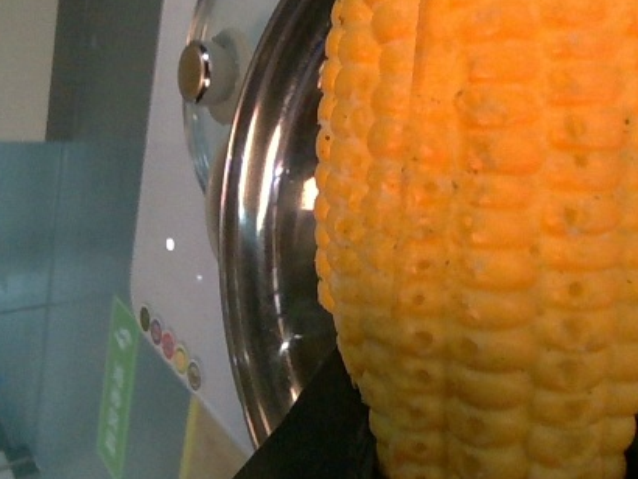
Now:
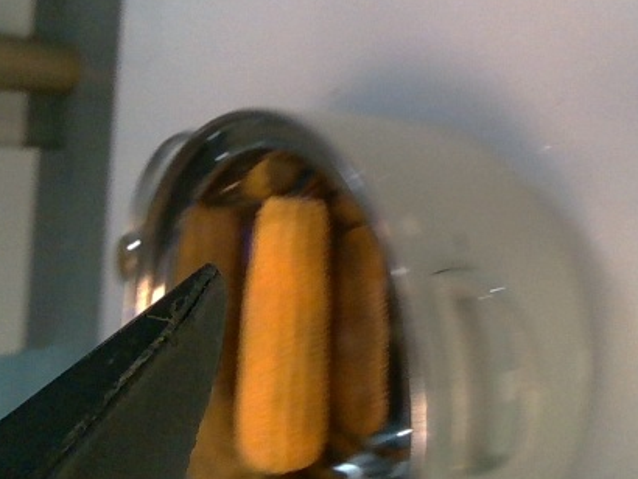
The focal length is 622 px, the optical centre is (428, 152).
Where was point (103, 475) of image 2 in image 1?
on the gripper
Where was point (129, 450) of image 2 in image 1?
on the gripper
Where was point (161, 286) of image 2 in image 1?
[289, 133]
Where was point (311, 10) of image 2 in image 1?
out of view
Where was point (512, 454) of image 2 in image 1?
out of view
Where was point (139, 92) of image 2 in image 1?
out of view
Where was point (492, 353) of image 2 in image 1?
out of view
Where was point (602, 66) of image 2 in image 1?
out of view
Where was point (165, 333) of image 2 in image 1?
on the gripper
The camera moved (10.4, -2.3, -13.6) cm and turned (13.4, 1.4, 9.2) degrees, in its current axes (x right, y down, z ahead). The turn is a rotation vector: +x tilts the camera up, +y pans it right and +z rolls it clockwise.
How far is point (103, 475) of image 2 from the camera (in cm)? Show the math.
In image 1: it moves with the camera, so can't triangulate
Estimated depth ≈ 6.9 cm
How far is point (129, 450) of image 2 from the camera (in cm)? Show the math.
In image 1: it moves with the camera, so can't triangulate
Estimated depth ≈ 7.4 cm
